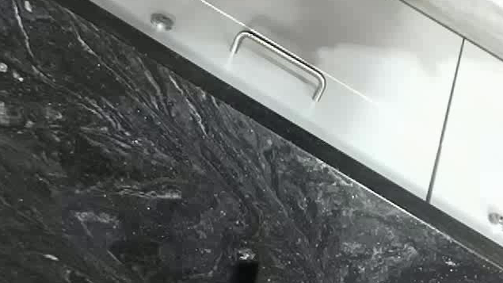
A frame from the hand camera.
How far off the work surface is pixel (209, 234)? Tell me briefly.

Its height is 0.0 in.

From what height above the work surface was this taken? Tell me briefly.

It's 18.7 in up.

